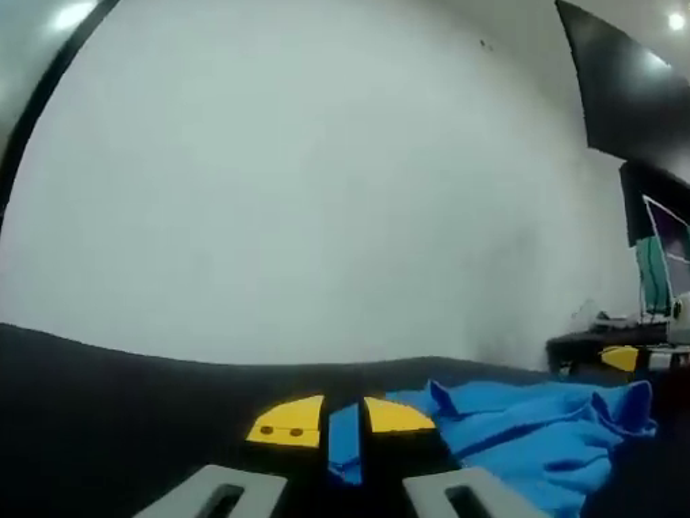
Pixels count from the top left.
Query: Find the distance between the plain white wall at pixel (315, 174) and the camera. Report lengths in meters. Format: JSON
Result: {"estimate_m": 0.659}
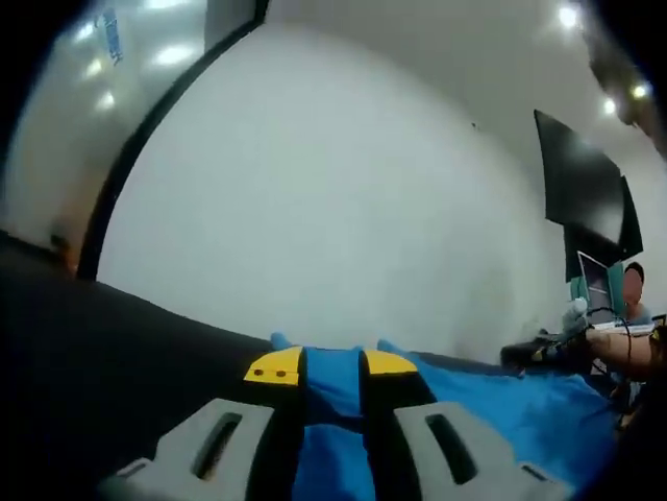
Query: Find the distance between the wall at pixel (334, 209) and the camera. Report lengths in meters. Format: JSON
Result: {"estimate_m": 0.701}
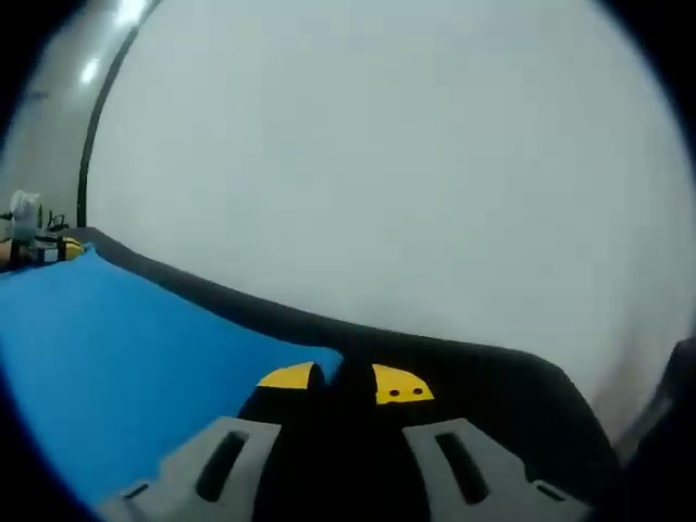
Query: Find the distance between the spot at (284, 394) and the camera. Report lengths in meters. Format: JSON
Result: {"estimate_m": 0.076}
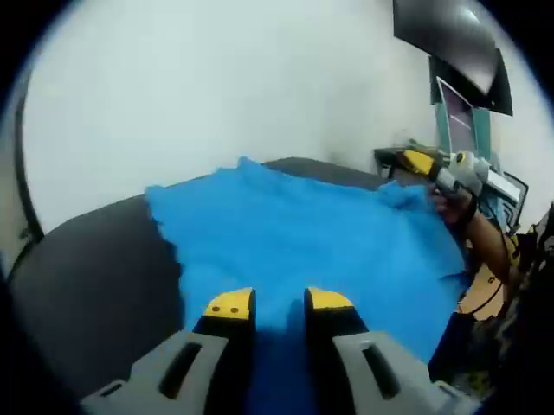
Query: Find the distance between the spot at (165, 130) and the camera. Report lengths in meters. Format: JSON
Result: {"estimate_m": 0.467}
